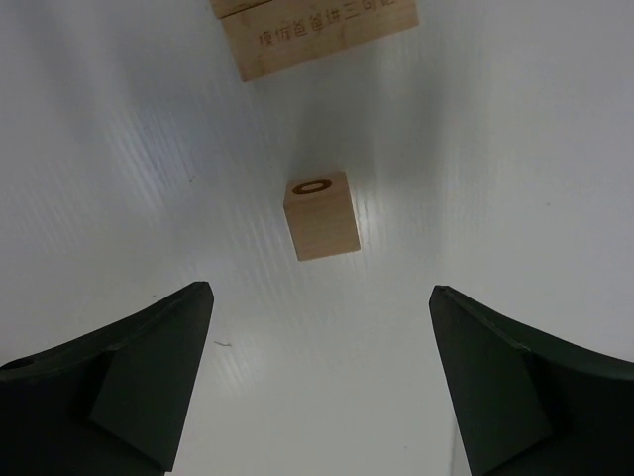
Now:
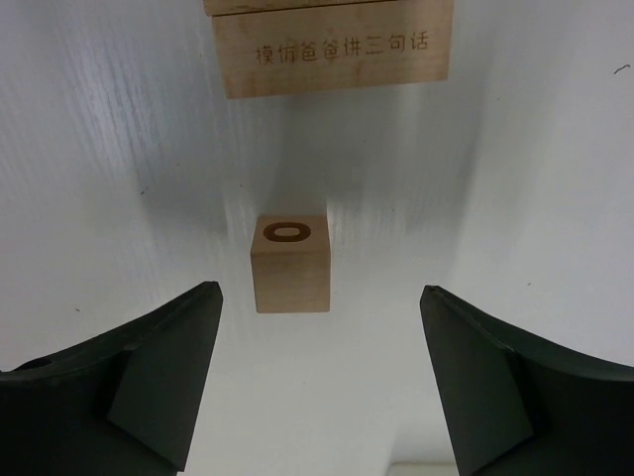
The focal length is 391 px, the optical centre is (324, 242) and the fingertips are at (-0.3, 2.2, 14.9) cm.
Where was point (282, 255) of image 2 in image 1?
[310, 203]
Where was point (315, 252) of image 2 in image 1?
[337, 195]
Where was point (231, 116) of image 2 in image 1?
[249, 99]
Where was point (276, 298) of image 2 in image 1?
[313, 245]
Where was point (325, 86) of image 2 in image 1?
[319, 53]
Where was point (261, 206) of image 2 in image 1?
[288, 172]
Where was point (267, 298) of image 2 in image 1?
[305, 246]
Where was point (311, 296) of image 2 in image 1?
[342, 237]
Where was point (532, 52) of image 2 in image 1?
out of view
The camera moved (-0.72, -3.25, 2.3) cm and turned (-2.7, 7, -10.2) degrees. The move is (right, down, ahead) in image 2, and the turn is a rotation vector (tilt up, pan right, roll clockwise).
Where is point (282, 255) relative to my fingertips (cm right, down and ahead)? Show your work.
In image 1: (310, 203)
Lens distortion: small
Without the rotation = (310, 203) rotated by (2.7, -7, 10.2) degrees = (271, 178)
Shift in y = 178 - 255 = -77 px
Pixels from centre = 178 - 242 = -64 px
Depth = (focal length * move down - pixels from centre * move ahead) / shift = (391 * (-3.25) - (-64) * 2.3) / (-77) = (-1270.75 - (-147.2)) / (-77) = -1123.55 / (-77) = 14.6 cm
Right of the camera = (x - centre x) * depth / focal length = (282 - 324) * 14.6 / 391 = -1.6 cm
Down from the camera = (y - centre y) * depth / focal length = (255 - 242) * 14.6 / 391 = 0.5 cm
Offset = (right, down, depth) - fingertips = (-1.6, 0.5, 14.6) - (-0.3, 2.2, 14.9) = (-1.3, -1.7, -0.3) cm
Would the fingertips close on that exact spot? maybe
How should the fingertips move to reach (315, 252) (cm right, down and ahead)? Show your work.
In image 1: (337, 195)
Lens distortion: small
Without the rotation = (337, 195) rotated by (2.7, -7, 10.2) degrees = (299, 175)
Shift in y = 175 - 252 = -77 px
Pixels from centre = 175 - 242 = -67 px
Depth = (focal length * move down - pixels from centre * move ahead) / shift = (391 * (-3.25) - (-67) * 2.3) / (-77) = (-1270.75 - (-154.1)) / (-77) = -1116.65 / (-77) = 14.5 cm
Right of the camera = (x - centre x) * depth / focal length = (315 - 324) * 14.5 / 391 = -0.3 cm
Down from the camera = (y - centre y) * depth / focal length = (252 - 242) * 14.5 / 391 = 0.4 cm
Offset = (right, down, depth) - fingertips = (-0.3, 0.4, 14.5) - (-0.3, 2.2, 14.9) = (0.0, -1.8, -0.4) cm
Would the fingertips close on that exact spot? maybe
